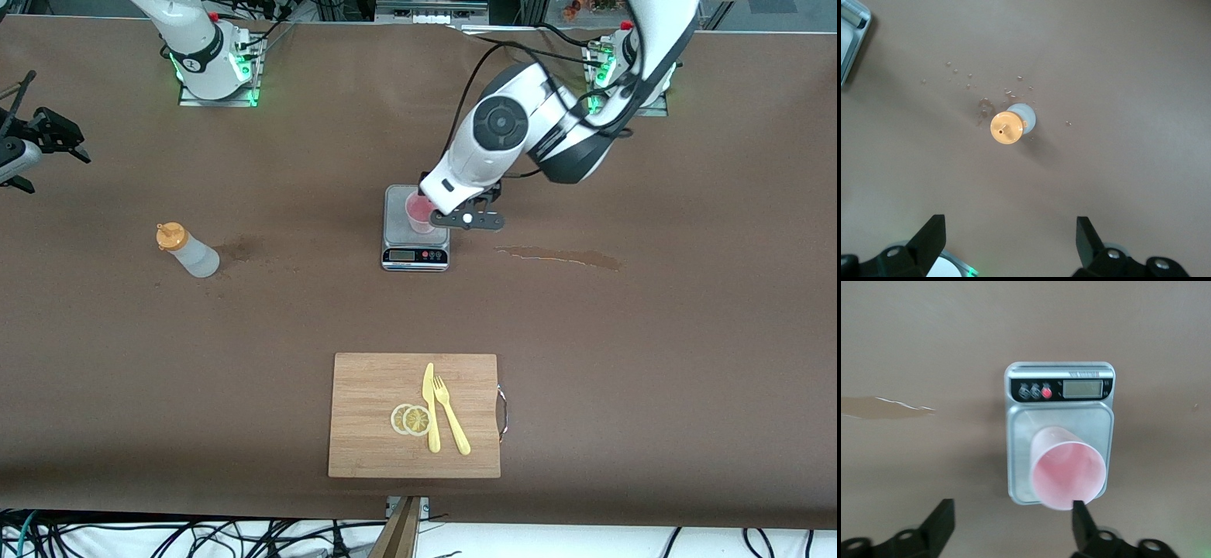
Relative to the jaws and in their own frame, the bottle at 1009,126 is 0.6 in to the left, 2.3 in up and 7.8 in forward.
